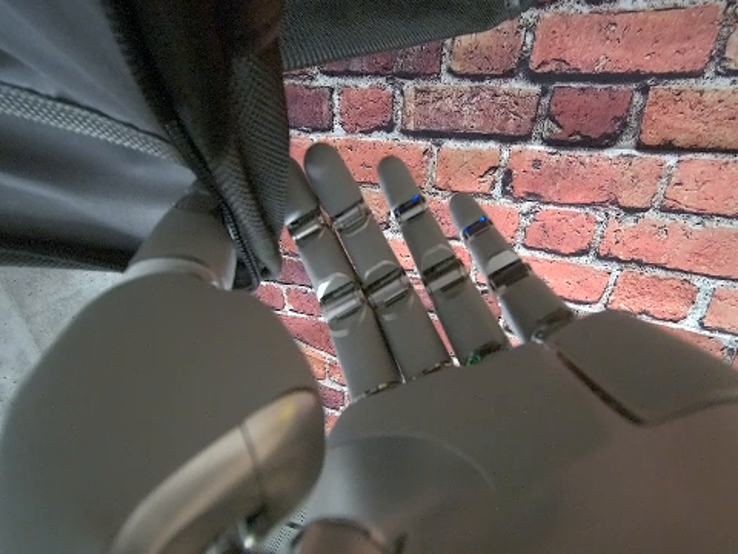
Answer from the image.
Operator: From the camera, how far is the spot at column 697, row 151? [metres]
Robot: approximately 0.374 meters
Operator: What's the depth of the spot at column 471, row 191 in this frame? [metres]
Robot: approximately 0.479 meters
Operator: What's the distance to the spot at column 586, row 302 from the camera position? [metres]
Robot: approximately 0.475 meters
Operator: Check whether the distance from the camera to the spot at column 568, row 256 is below 0.3 meters.
Robot: no
Operator: Report the depth value at the spot at column 509, row 166. [metres]
Robot: approximately 0.451 meters
Operator: Length of the straight line joining the spot at column 568, row 256 and the spot at column 471, row 191? [metres]
Robot: approximately 0.159 meters
Operator: The spot at column 717, row 28 further away than the spot at column 288, row 88?
Robot: no
